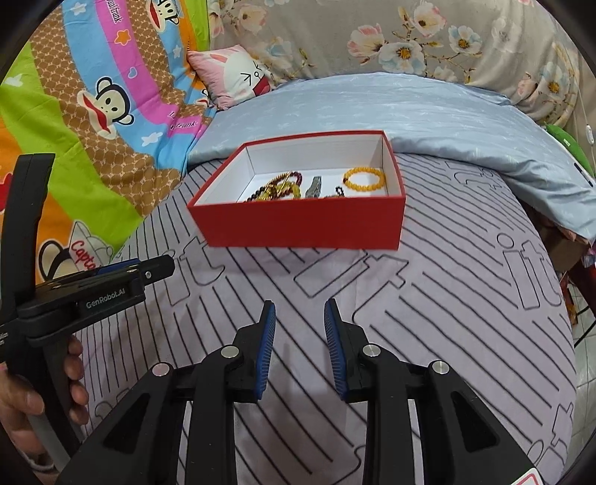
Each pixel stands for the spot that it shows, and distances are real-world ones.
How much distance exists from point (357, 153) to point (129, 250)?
0.411 meters

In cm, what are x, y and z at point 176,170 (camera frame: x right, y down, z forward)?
(-29.3, -19.1, 47.2)

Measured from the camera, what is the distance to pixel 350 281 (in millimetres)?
210

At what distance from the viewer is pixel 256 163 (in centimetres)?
37.6

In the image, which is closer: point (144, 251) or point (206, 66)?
point (144, 251)

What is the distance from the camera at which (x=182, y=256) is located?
0.281 metres

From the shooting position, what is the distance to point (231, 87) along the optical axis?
770 millimetres

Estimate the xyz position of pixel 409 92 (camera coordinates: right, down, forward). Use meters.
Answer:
(0.395, -0.569, 0.618)

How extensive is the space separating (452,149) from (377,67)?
83.7 cm

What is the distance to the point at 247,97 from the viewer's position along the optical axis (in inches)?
33.07

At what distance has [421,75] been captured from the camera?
29.11 inches

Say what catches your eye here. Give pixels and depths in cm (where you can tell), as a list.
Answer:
- yellow bracelet (364, 180)
- box (298, 222): 22.1 cm

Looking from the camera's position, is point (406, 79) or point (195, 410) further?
point (406, 79)

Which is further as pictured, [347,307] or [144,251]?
[144,251]

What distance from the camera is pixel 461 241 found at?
0.209 meters

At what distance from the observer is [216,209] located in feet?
0.747

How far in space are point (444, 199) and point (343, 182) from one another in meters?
0.148

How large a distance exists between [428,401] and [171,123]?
2.535 ft
